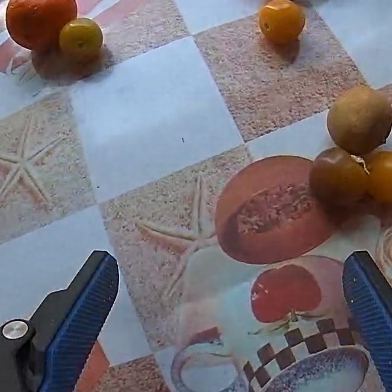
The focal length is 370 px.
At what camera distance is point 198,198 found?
145 mm

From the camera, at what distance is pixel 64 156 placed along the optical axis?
0.156 m

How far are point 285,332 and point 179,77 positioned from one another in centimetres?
11.7

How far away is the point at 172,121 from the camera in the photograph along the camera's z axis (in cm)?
15.4

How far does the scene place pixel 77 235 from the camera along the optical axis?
0.146m

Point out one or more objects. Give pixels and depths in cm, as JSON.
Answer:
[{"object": "brown fruit", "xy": [360, 120], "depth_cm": 12.3}]

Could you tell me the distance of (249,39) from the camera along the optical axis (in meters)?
0.162

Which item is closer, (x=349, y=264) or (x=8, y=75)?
(x=349, y=264)

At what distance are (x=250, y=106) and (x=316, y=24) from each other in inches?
2.35

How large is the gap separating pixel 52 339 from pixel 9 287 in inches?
3.29

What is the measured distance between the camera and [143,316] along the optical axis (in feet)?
0.443

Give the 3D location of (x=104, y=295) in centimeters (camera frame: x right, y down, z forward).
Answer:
(-2.8, 3.1, 10.7)

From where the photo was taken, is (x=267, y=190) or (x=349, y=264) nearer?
(x=349, y=264)

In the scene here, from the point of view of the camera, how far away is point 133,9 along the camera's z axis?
17.5cm

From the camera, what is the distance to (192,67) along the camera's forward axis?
6.34 inches

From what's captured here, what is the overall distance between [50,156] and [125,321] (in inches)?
3.14

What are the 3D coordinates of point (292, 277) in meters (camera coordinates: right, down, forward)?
(0.036, 0.031, 0.133)

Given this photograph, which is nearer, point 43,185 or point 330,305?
point 330,305
